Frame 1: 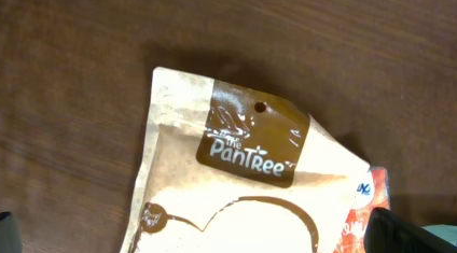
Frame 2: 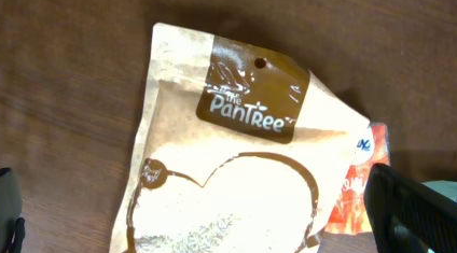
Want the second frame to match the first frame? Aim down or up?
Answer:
Up
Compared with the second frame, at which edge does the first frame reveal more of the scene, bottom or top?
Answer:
Top
